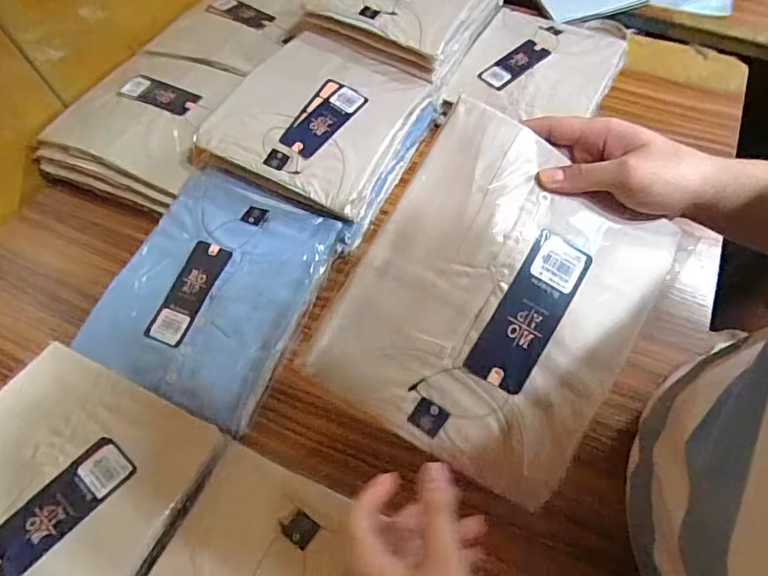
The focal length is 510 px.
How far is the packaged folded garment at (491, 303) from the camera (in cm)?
38.6
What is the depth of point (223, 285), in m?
0.56
